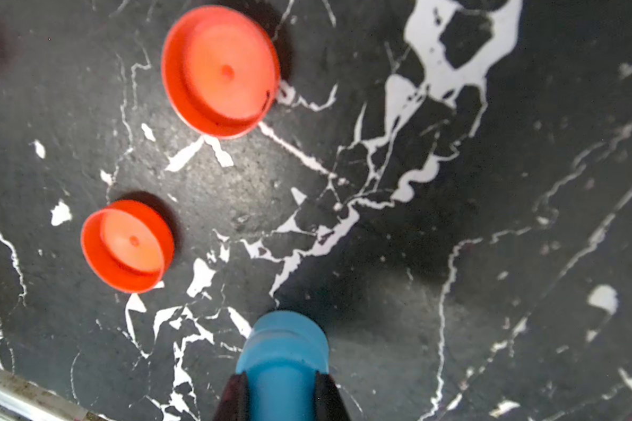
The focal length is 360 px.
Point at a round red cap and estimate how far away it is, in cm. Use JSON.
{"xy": [219, 58], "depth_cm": 8.3}
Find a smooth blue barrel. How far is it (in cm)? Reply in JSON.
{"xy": [283, 358], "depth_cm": 9.1}
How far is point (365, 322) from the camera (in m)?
0.106
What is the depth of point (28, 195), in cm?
11.4
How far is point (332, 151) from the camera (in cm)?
8.9
